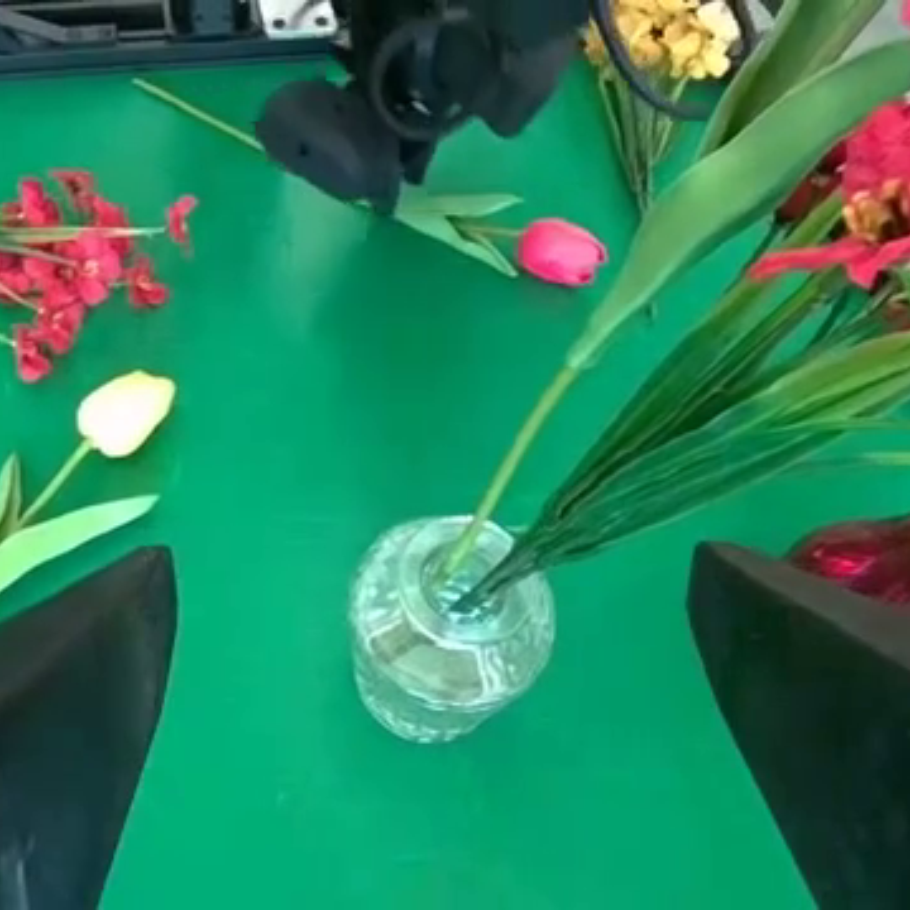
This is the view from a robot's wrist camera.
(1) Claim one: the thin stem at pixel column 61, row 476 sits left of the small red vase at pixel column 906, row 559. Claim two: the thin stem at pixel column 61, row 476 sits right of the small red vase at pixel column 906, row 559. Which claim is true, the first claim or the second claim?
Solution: the first claim
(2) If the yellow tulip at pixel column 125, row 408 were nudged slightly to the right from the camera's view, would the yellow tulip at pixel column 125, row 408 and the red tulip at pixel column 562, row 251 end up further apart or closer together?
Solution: closer together
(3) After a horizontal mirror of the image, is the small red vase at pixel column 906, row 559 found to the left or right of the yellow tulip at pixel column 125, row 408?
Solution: left
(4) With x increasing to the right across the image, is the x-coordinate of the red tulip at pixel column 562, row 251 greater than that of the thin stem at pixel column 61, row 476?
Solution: yes
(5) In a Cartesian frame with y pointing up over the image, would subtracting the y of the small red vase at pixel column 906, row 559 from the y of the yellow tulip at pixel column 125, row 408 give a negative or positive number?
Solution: positive
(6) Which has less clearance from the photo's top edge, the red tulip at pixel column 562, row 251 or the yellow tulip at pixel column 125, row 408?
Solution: the red tulip
